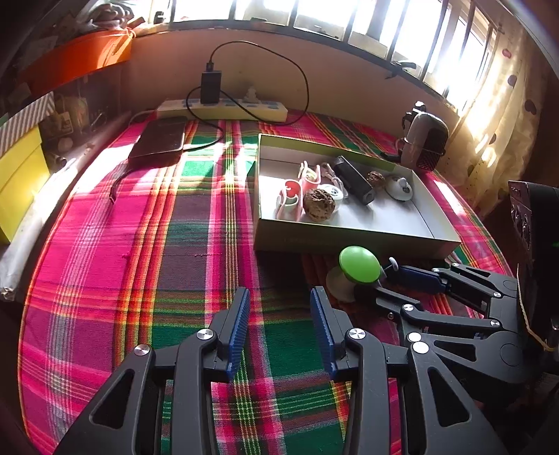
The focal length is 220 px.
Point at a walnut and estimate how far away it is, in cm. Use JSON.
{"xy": [319, 204], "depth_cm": 18.4}
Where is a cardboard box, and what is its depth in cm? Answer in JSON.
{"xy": [414, 228], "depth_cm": 24.1}
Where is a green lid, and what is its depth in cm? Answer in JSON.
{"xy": [360, 264], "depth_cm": 14.3}
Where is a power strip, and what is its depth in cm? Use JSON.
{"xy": [270, 111], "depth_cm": 36.2}
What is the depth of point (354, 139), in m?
0.416
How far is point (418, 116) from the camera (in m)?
0.298
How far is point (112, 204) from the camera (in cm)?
17.2
